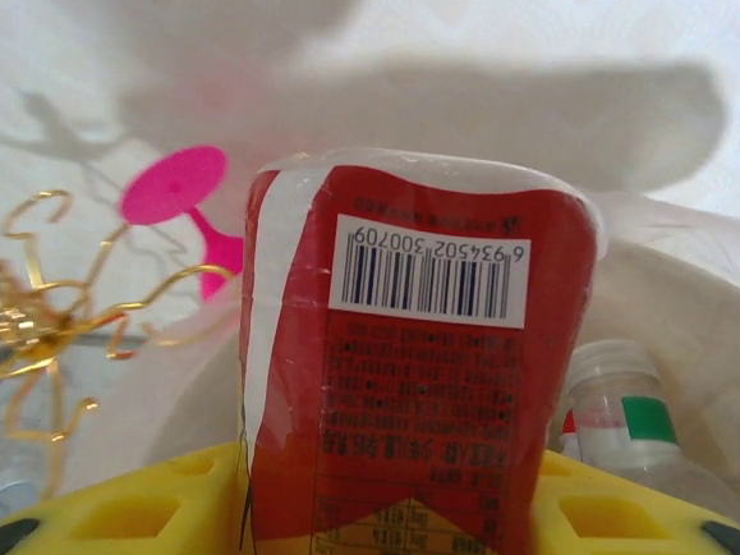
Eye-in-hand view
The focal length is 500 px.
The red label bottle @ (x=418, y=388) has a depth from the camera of 6 cm.
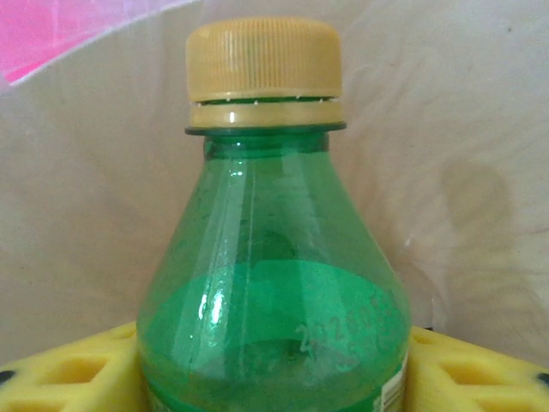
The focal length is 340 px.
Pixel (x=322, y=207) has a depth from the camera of 7 cm.
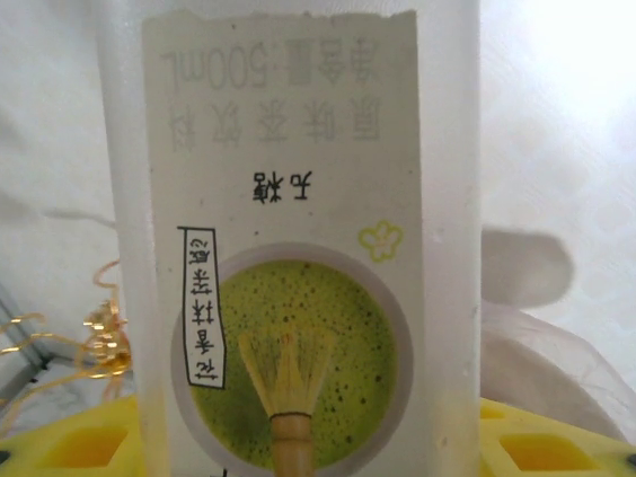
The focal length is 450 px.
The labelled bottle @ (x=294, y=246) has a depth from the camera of 5 cm.
